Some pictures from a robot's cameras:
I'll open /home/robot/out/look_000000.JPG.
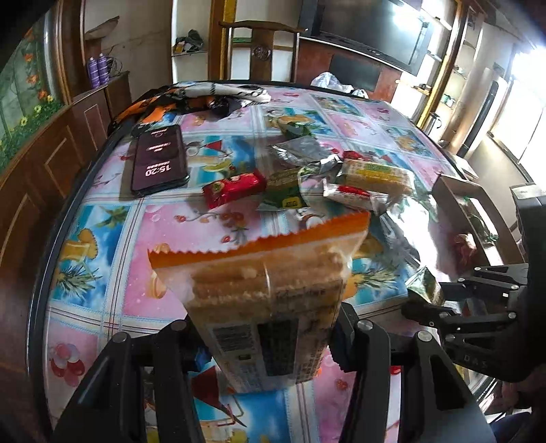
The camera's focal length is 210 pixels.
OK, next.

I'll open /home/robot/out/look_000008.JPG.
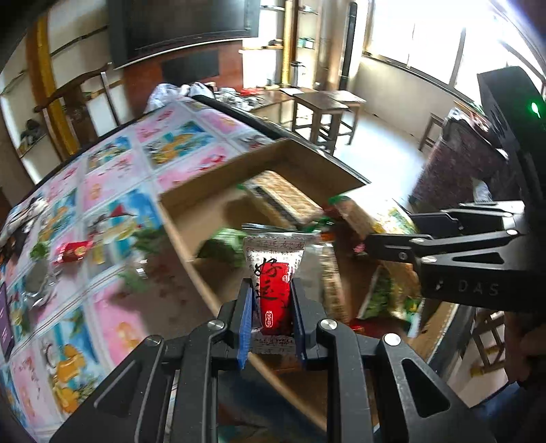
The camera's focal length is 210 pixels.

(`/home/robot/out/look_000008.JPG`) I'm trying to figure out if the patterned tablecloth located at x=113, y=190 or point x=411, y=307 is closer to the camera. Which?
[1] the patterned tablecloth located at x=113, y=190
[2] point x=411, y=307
2
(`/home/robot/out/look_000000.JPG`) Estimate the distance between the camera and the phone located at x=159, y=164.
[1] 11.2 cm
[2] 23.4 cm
2
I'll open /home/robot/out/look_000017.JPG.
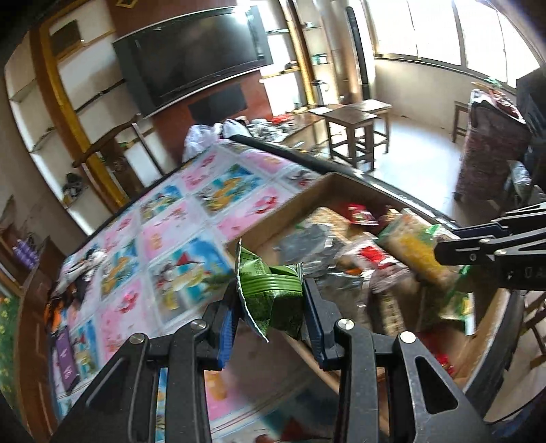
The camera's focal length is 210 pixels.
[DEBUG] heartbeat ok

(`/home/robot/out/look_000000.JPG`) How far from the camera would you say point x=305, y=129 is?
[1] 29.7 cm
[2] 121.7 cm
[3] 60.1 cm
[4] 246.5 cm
1
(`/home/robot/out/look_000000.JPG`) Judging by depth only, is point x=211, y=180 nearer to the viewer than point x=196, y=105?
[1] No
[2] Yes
2
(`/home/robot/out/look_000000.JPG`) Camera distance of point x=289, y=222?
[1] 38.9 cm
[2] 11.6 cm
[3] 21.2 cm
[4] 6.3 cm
3
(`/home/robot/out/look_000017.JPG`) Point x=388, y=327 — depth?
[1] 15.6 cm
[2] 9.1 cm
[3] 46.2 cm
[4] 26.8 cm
1
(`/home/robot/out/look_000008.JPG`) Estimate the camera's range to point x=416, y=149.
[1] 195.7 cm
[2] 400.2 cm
1
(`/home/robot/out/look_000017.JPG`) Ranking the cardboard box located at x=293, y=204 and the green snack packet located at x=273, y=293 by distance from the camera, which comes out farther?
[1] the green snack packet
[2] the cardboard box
2
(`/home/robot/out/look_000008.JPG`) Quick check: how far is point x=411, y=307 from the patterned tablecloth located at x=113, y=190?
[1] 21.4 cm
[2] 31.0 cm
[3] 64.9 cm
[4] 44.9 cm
4
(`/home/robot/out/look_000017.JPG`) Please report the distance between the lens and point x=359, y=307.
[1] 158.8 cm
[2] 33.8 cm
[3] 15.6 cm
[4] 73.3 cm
3
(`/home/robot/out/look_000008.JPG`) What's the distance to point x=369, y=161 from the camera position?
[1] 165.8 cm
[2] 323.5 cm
1
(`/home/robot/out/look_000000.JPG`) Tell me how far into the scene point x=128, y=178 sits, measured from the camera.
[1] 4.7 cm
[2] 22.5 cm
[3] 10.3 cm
2
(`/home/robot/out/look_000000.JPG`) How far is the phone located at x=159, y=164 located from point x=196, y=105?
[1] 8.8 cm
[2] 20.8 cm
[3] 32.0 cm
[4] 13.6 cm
2
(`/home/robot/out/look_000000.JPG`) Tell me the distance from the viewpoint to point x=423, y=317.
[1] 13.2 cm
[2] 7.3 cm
1
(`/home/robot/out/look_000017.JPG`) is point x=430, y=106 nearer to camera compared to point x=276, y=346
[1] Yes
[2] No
2
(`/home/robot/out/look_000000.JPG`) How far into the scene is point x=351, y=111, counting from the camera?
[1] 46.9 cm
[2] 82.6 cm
1
